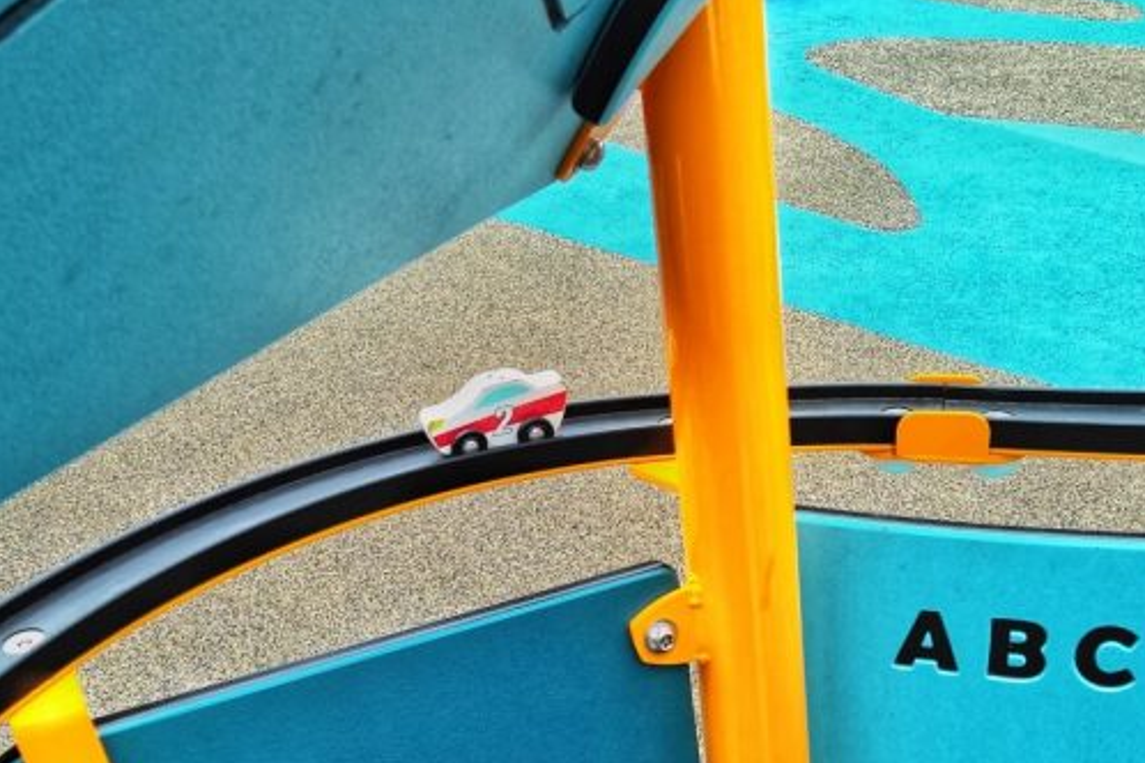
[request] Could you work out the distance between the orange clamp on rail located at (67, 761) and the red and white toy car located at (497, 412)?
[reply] 27.0 cm
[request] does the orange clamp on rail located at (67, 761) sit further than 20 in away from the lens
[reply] yes
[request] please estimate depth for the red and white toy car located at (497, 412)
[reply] 113.3 cm
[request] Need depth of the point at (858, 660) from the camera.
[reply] 119.3 cm
